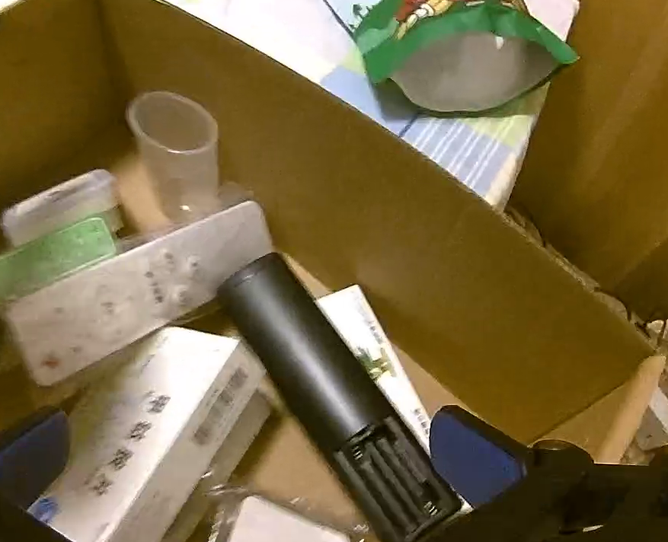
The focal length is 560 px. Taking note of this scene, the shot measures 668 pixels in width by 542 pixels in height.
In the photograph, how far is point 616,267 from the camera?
0.813 m

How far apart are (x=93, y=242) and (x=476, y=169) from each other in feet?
0.823

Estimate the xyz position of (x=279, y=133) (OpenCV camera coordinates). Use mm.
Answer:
(-23, -61, 249)

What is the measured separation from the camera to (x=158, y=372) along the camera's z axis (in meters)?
0.232

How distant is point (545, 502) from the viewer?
0.243 ft

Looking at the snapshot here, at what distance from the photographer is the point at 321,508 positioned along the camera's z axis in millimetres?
253

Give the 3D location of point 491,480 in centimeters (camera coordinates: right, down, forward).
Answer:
(3.1, 3.9, 10.1)

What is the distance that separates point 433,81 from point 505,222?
0.709 feet

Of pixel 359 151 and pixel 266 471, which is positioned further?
pixel 266 471

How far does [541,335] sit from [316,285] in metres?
0.134

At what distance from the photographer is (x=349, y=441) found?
9.20 inches

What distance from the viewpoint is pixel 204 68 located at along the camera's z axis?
0.254m

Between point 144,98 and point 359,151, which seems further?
point 144,98

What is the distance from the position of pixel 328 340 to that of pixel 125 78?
0.651 feet

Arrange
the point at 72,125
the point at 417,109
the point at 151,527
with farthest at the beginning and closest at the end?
the point at 417,109 → the point at 72,125 → the point at 151,527

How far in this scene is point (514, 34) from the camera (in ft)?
1.163

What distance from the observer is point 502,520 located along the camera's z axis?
0.070 meters

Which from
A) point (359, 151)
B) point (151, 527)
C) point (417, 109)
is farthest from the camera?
point (417, 109)

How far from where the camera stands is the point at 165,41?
25.9 cm

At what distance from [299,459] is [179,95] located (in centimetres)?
19.3

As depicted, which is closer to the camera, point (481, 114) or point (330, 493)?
point (330, 493)

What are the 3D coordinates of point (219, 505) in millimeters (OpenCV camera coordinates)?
(-44, 95, 213)

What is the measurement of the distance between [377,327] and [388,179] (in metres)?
0.082
